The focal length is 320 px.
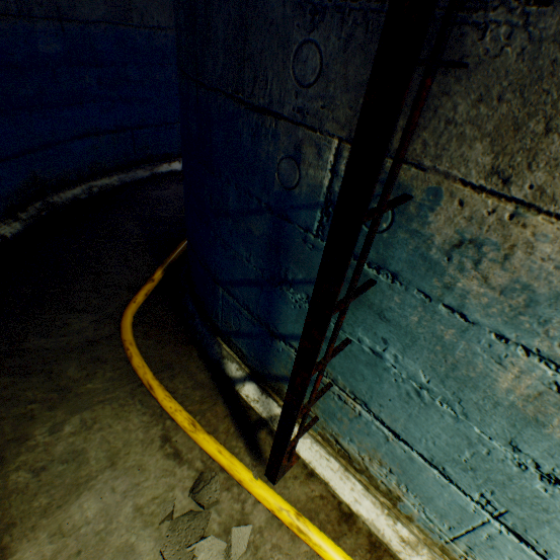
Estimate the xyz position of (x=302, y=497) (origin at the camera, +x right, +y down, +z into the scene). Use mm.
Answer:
(114, 1126, 1619)

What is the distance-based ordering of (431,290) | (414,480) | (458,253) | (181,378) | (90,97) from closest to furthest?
1. (458,253)
2. (431,290)
3. (414,480)
4. (181,378)
5. (90,97)

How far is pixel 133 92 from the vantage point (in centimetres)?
380

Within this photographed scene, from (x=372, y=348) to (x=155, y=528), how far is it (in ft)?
4.26

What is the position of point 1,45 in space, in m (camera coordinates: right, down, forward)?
(-2.24, -1.88, 2.66)

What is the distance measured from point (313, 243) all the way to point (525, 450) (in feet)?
3.04

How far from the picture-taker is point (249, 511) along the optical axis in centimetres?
154

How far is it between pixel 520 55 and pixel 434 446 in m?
1.19

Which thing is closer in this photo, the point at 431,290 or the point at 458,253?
the point at 458,253

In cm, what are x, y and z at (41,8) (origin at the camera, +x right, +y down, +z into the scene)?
(-203, -230, 283)

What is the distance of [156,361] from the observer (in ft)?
7.05

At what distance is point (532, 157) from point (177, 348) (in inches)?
83.6

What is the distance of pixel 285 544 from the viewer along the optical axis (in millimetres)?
1455

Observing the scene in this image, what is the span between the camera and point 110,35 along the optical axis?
3.39 meters

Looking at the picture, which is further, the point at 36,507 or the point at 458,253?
the point at 36,507

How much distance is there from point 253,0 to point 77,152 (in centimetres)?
330

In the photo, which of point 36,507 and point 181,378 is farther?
point 181,378

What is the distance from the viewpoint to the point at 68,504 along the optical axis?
1.45m

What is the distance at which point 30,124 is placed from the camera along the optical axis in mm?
3039

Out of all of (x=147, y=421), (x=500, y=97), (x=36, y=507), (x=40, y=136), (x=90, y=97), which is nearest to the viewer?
(x=500, y=97)

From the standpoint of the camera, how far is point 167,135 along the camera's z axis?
4373 mm

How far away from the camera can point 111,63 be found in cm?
350

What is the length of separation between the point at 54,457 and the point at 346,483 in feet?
4.96
